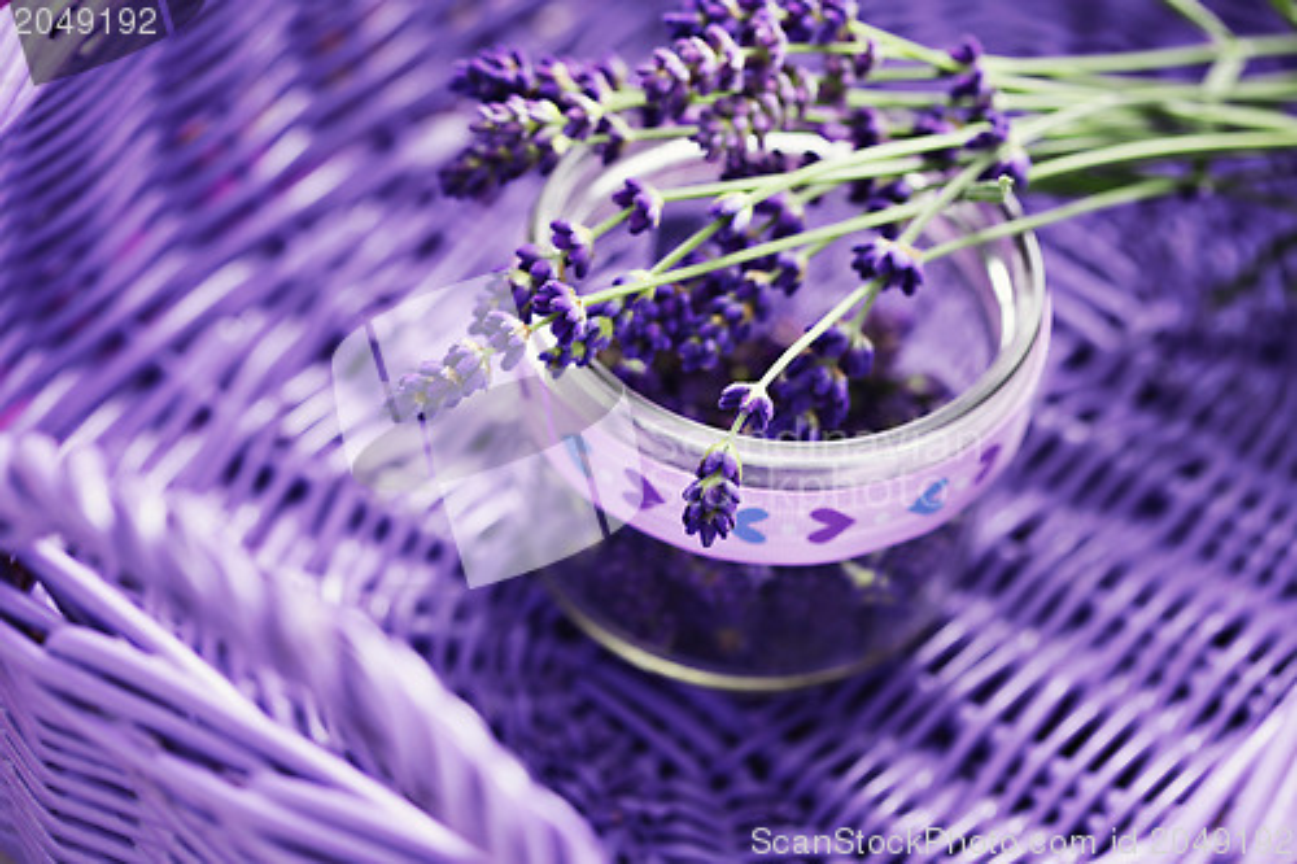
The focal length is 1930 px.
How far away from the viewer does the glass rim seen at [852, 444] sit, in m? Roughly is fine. Around 0.32 m.
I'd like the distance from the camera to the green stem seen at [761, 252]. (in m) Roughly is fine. Around 0.31 m.
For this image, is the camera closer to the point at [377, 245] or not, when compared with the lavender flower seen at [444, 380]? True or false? False.
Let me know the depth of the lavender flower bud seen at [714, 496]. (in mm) Around 294 mm.
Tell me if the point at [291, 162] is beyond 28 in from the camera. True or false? False.
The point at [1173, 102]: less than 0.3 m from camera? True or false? False.
